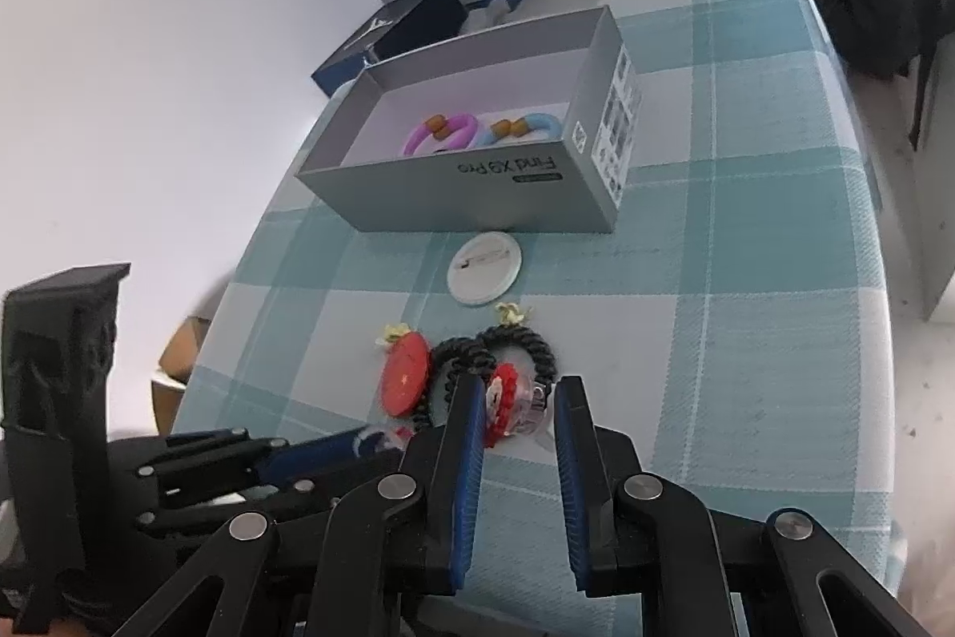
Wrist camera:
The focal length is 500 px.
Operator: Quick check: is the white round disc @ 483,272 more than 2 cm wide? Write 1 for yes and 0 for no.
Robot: 1
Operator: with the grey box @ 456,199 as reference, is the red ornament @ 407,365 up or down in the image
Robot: down
